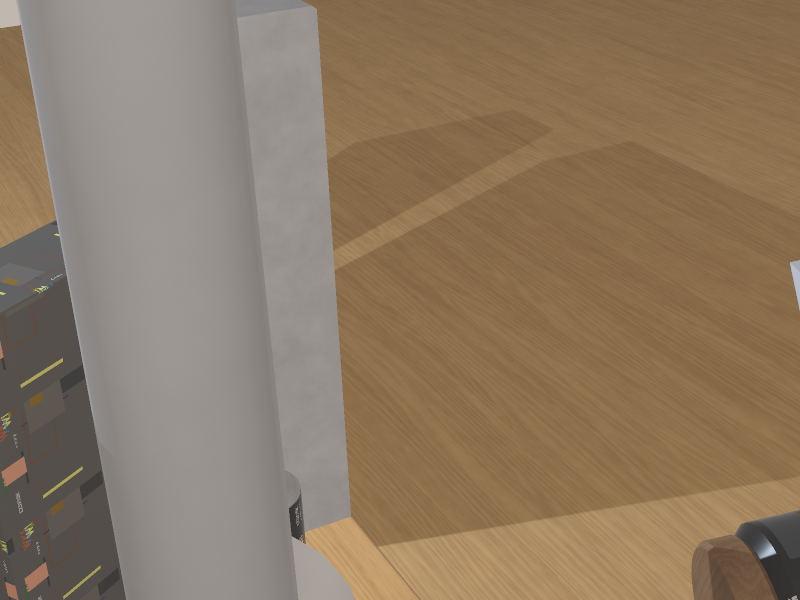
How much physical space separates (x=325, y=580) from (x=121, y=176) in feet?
0.877

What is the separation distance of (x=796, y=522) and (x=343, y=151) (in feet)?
10.043

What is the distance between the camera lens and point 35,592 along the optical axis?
64.5 cm

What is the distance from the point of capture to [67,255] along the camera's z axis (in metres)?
0.503

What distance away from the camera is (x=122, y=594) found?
2.329ft

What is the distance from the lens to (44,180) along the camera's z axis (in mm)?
3366

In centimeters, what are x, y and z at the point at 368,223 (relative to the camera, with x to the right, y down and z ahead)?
(-7.6, -18.4, 302.3)

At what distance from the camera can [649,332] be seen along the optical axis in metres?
2.483

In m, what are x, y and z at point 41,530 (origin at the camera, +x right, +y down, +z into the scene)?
(-0.183, 0.117, 0.640)

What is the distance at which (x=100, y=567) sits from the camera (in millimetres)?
688

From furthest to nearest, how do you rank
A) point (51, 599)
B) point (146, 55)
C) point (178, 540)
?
point (51, 599)
point (178, 540)
point (146, 55)

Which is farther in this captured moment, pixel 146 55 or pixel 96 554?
pixel 96 554

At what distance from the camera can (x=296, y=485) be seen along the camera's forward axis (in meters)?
0.749

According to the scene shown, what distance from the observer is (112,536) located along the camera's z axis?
2.269 ft

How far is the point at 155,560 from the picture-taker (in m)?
0.554

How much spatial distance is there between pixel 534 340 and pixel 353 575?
5.329ft

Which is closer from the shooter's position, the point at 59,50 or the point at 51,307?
the point at 59,50

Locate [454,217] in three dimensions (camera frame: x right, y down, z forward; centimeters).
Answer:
(13.2, -19.9, 303.6)

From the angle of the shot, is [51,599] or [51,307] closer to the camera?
[51,307]

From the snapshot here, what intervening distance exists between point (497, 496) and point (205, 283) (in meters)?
1.566

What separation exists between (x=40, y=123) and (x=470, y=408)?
1.807 meters

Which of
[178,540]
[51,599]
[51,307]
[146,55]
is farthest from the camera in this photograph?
[51,599]

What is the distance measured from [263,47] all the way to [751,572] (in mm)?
1205
